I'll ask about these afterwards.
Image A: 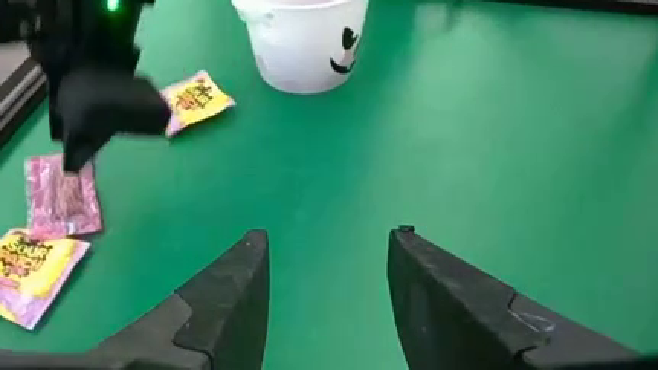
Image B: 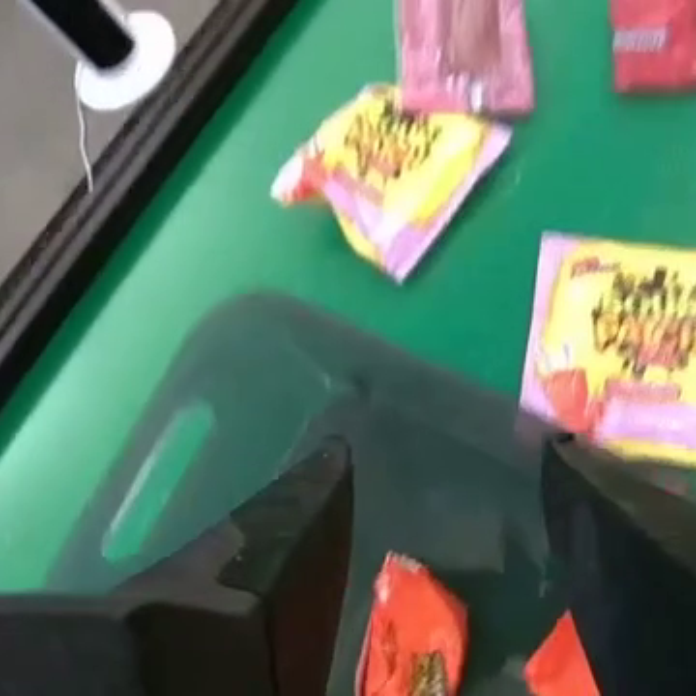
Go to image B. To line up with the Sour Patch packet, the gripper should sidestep right.
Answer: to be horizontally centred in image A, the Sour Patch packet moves right.
